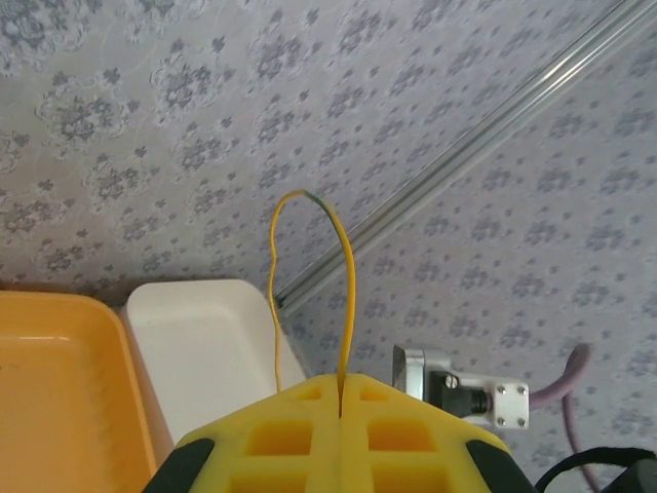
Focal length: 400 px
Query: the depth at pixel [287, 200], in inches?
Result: approximately 23.2 in
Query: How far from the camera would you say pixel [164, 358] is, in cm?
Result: approximately 57.7 cm
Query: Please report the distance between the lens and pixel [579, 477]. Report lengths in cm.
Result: approximately 59.4 cm
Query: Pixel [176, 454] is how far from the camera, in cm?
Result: approximately 6.0 cm
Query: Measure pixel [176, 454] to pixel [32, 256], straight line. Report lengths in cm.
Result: approximately 47.6 cm
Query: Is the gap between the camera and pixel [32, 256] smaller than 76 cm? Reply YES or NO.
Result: YES
